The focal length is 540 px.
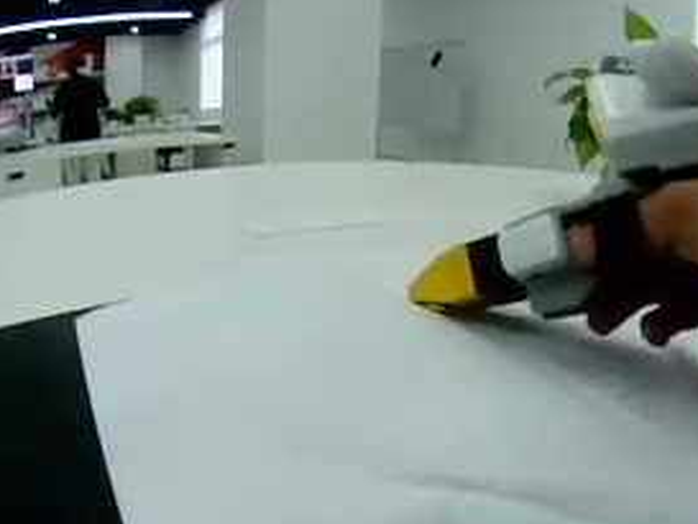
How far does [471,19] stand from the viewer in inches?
127.94

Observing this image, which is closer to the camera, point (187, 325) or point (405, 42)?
point (187, 325)

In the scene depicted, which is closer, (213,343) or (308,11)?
(213,343)

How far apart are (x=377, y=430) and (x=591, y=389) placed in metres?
0.10

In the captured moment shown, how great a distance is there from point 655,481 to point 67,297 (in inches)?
13.90

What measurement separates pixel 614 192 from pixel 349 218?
0.38 meters

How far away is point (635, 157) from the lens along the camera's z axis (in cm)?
20.9

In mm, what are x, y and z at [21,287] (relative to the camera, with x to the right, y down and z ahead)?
(-248, 8, 357)

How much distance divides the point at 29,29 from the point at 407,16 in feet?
16.00

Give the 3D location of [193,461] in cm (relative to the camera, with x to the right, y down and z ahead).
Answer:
(-5.4, 6.7, 17.0)

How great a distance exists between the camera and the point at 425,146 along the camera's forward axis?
3.68 metres

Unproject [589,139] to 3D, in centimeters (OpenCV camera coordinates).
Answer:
(43.4, -24.3, 90.3)

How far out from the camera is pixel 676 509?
0.460 feet

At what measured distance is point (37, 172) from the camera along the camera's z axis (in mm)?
1944

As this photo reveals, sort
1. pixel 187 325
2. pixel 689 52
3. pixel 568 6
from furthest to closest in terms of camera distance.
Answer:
pixel 568 6, pixel 187 325, pixel 689 52

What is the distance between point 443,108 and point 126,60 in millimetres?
4916

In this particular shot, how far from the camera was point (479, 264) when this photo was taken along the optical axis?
254 mm

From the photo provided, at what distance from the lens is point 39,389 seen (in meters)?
0.21

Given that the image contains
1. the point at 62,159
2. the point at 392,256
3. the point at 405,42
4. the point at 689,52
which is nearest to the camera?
the point at 689,52

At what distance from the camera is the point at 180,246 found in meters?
0.46

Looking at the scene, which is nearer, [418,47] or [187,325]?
[187,325]

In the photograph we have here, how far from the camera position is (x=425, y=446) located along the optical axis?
17.8cm

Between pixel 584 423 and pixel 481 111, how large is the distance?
3.33 metres
